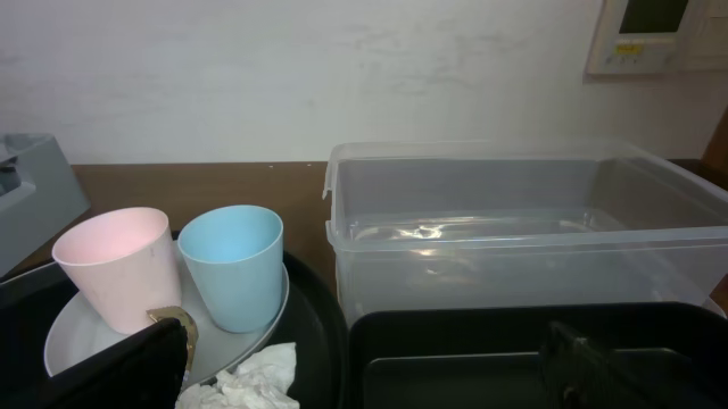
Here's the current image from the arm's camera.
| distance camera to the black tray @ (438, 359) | 28.6cm. |
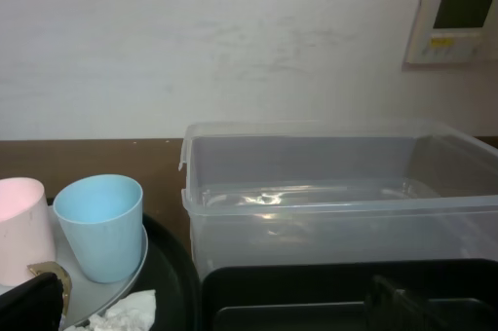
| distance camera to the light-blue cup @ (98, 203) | 31.9cm. |
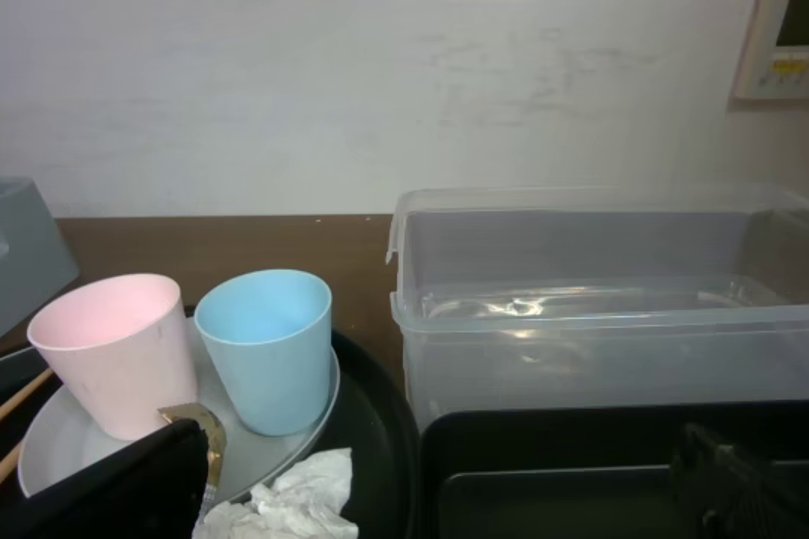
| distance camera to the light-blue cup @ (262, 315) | 32.0cm. |
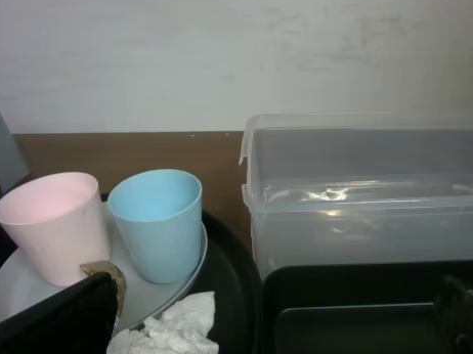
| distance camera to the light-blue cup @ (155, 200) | 31.9cm. |
